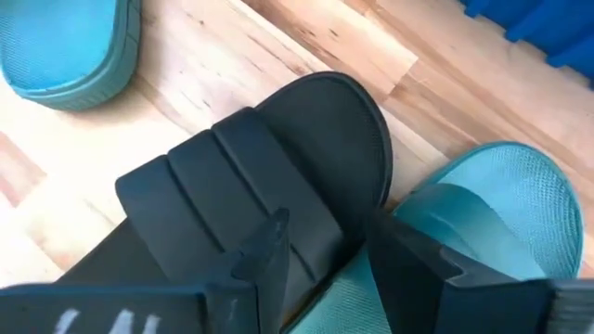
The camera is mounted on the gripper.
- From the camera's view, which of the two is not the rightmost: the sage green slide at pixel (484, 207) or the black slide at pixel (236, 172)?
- the black slide
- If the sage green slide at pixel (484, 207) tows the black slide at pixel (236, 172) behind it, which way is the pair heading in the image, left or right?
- right
